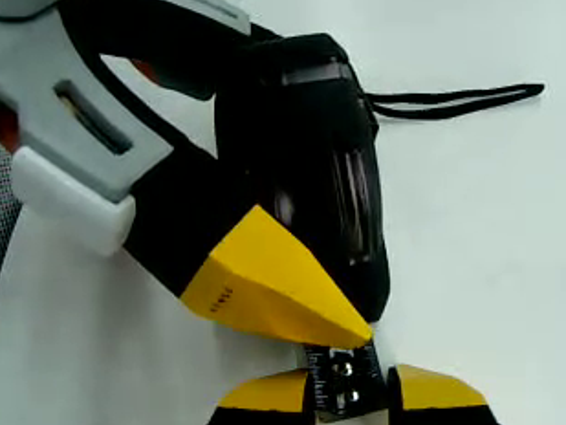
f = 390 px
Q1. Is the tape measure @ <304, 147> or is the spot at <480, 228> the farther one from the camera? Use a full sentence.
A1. In this photo, of the tape measure @ <304, 147> and the spot at <480, 228>, the more distant one is the spot at <480, 228>.

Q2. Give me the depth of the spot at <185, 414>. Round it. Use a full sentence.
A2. By my estimate, the spot at <185, 414> is 5 in from the camera.

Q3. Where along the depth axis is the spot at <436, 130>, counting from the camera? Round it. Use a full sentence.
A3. Seen from the camera, the spot at <436, 130> lies at a depth of 8 in.

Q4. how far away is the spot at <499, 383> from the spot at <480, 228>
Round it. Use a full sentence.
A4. Measured point to point, the spot at <480, 228> and the spot at <499, 383> are 3 in apart.

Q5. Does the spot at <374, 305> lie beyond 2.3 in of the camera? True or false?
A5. True

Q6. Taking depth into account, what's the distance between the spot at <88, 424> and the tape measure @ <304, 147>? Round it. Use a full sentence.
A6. Measured point to point, the spot at <88, 424> and the tape measure @ <304, 147> are 5 in apart.

